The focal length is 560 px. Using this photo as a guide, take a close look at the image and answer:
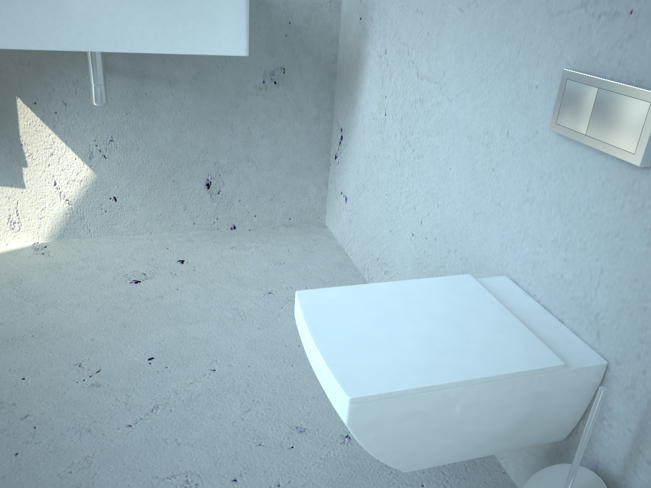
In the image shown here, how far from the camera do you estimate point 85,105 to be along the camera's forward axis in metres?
1.81

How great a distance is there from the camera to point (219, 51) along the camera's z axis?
4.84 feet

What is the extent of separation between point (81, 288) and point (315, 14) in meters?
1.16

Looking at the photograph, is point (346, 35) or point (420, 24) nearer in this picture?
point (420, 24)

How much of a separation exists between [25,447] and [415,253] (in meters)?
1.00

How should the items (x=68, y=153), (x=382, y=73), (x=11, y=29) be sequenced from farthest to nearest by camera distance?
1. (x=68, y=153)
2. (x=382, y=73)
3. (x=11, y=29)

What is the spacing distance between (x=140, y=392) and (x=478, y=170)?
0.91 metres

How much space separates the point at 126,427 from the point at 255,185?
3.59ft

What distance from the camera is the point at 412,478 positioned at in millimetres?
1136

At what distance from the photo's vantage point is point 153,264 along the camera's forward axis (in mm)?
1861

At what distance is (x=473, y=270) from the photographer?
1.24 metres

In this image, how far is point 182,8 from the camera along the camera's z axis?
1404 mm

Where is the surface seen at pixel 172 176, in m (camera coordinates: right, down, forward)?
(-0.54, -0.24, 1.99)

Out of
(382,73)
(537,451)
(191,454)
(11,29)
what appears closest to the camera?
(537,451)

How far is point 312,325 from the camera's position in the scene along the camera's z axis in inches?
35.3

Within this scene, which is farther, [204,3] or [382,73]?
[382,73]

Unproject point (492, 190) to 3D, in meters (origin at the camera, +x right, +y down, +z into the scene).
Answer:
(0.34, -0.11, 1.15)

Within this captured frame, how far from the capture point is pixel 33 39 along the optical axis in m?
1.34

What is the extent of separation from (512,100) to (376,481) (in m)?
0.79

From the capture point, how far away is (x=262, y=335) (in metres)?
1.54

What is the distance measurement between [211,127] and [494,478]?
1.41m

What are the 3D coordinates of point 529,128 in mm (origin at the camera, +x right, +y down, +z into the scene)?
(371, -210, 1023)

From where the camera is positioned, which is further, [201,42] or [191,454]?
[201,42]
